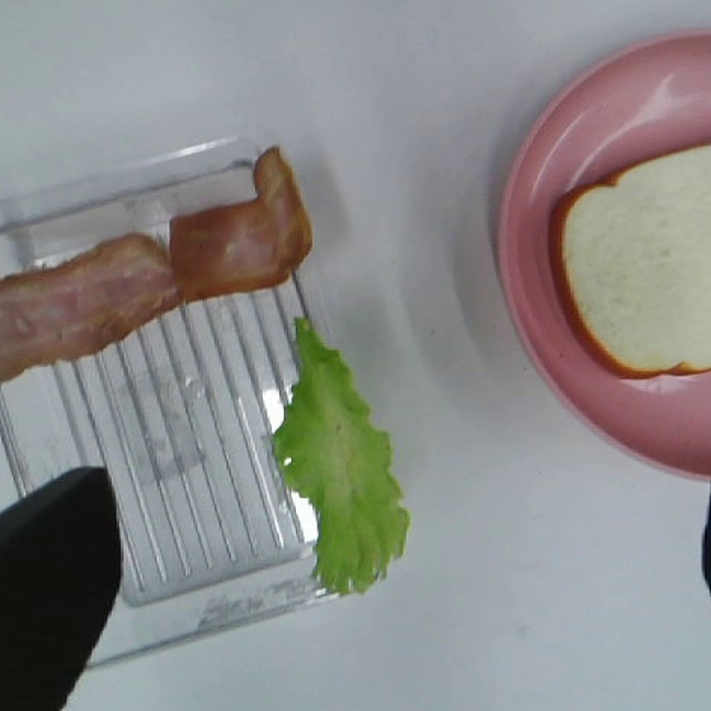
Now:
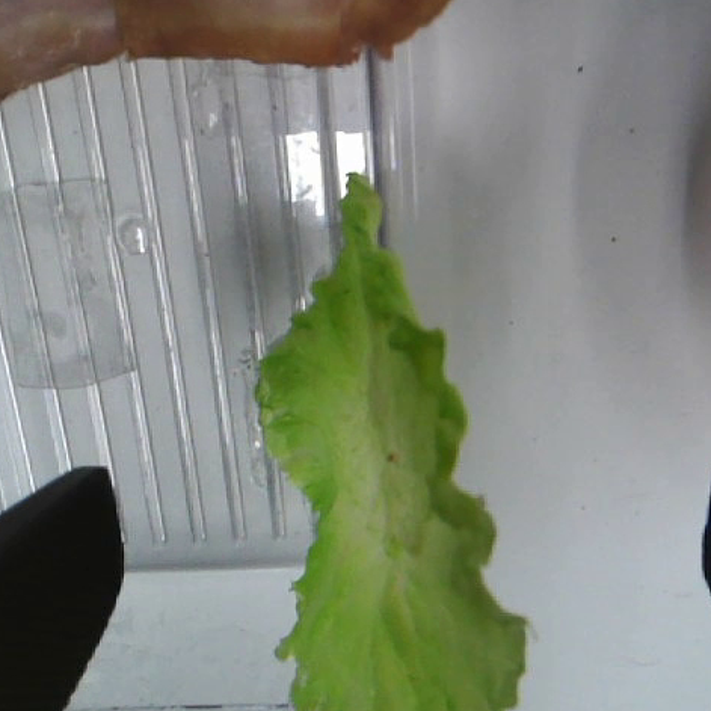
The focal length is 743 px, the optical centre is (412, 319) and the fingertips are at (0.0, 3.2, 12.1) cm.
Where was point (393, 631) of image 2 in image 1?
[357, 504]
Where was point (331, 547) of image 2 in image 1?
[326, 508]
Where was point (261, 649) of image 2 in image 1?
[303, 581]
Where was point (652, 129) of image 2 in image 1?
[434, 278]
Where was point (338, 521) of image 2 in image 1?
[329, 499]
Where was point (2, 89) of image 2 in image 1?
[124, 333]
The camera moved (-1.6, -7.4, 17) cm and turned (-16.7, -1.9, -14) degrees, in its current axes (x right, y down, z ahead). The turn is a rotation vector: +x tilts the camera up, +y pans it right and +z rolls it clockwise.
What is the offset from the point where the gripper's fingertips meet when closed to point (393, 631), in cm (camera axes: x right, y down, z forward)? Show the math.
In image 1: (357, 504)
Lens distortion: small
With the camera's turn undone = (357, 504) rotated by (16.7, 1.9, 14) degrees = (367, 270)
Shift in y = 270 − 631 = -361 px
Pixels from centre = 270 − 319 = -49 px
Depth = (focal length × move down − pixels from centre × move ahead) / shift = (743 × (-7.4) − (-49) × 17) / (-361) = (-5498.2 − (-833)) / (-361) = -4665.2 / (-361) = 12.9 cm
Right of the camera = (x − centre x) × depth / focal length = (393 − 412) × 12.9 / 743 = -0.3 cm
Down from the camera = (y − centre y) × depth / focal length = (631 − 319) × 12.9 / 743 = 5.4 cm
From the fingertips = (right, down, depth) − fingertips = (-0.3, 5.4, 12.9) − (0.0, 3.2, 12.1) = (-0.3, 2.2, 0.8) cm
Between the fingers? no
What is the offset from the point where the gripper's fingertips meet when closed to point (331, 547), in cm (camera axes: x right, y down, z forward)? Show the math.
In image 1: (326, 508)
Lens distortion: small
With the camera's turn undone = (326, 508) rotated by (16.7, 1.9, 14) degrees = (337, 267)
Shift in y = 267 − 547 = -280 px
Pixels from centre = 267 − 319 = -52 px
Depth = (focal length × move down − pixels from centre × move ahead) / shift = (743 × (-7.4) − (-52) × 17) / (-280) = (-5498.2 − (-884)) / (-280) = -4614.2 / (-280) = 16.5 cm
Right of the camera = (x − centre x) × depth / focal length = (331 − 412) × 16.5 / 743 = -1.8 cm
Down from the camera = (y − centre y) × depth / focal length = (547 − 319) × 16.5 / 743 = 5.1 cm
From the fingertips = (right, down, depth) − fingertips = (-1.8, 5.1, 16.5) − (0.0, 3.2, 12.1) = (-1.8, 1.9, 4.4) cm
Between the fingers? no
